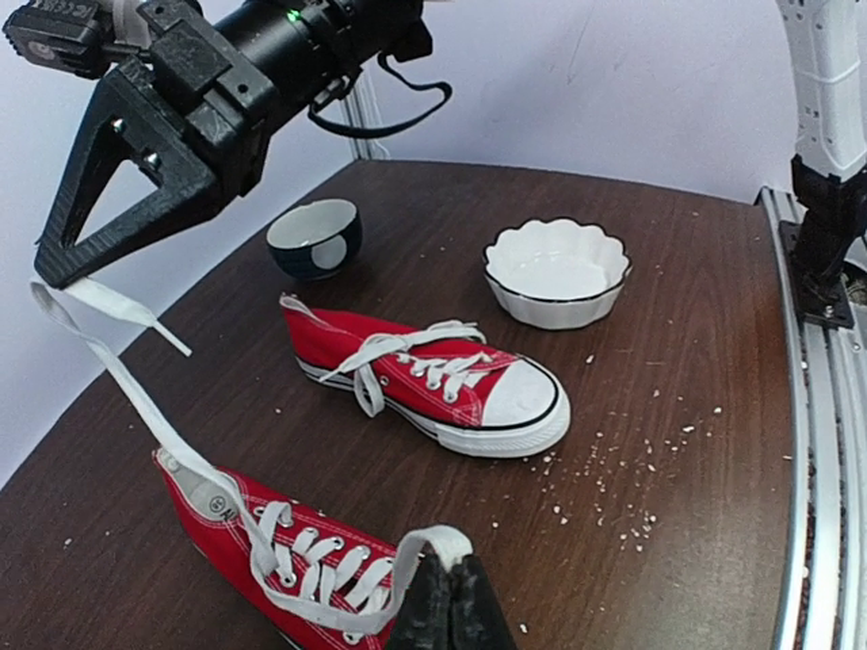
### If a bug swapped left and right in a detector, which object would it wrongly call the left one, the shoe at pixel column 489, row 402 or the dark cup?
the shoe

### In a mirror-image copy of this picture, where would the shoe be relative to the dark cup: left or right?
left

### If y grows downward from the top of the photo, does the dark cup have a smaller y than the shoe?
yes

